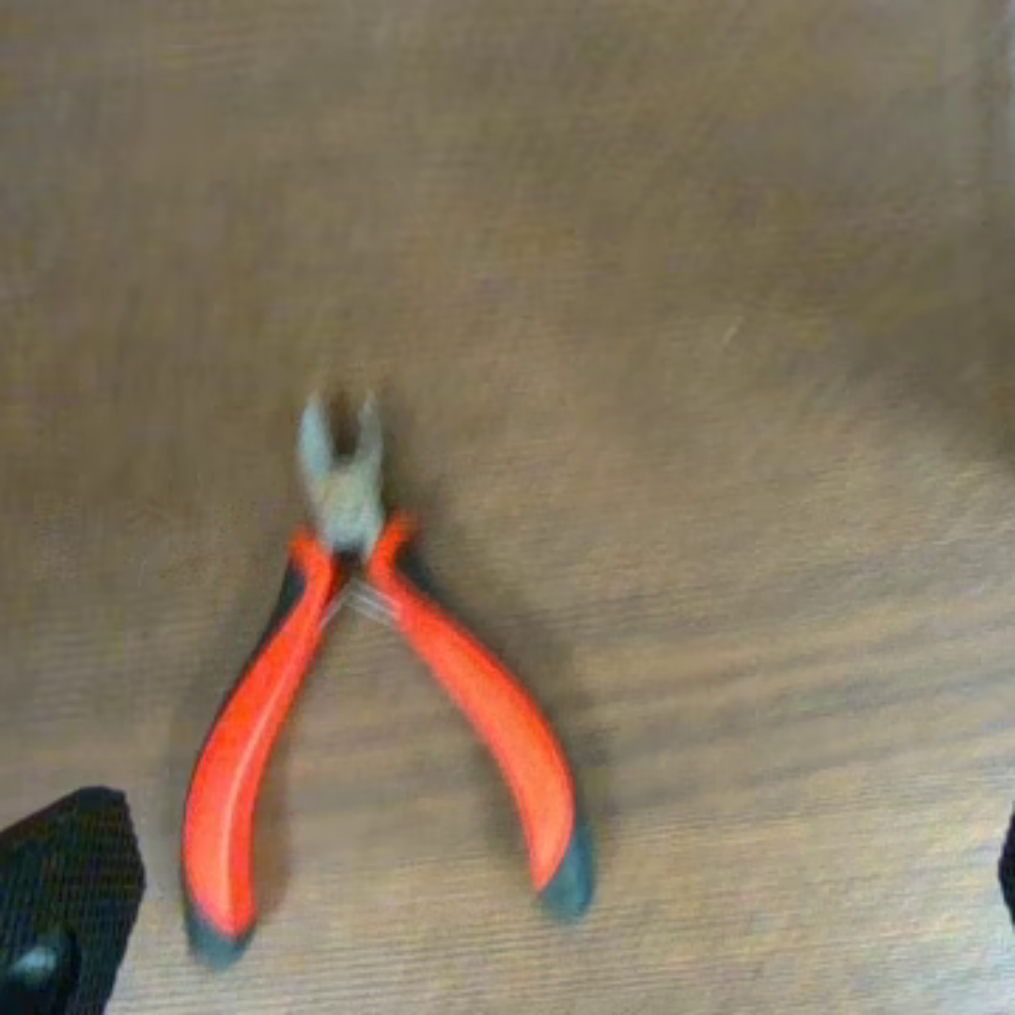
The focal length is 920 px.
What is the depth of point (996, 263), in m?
0.19
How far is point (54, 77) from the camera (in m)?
0.20
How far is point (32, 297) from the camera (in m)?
0.20
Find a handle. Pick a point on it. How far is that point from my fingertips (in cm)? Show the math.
Where the fingertips would meet: at (569, 834), depth ≈ 9.5 cm
Handle: at (252, 717), depth ≈ 17.1 cm
Ahead = object depth − fingertip depth = 17.1 − 9.5 = 7.6 cm
Right of the fingertips ≈ -6.0 cm
Down from the fingertips ≈ 0.5 cm
Distance = √(ahead² + right² + down²) = √(7.6² + (-6.0)² + 0.5²) = 9.7 cm
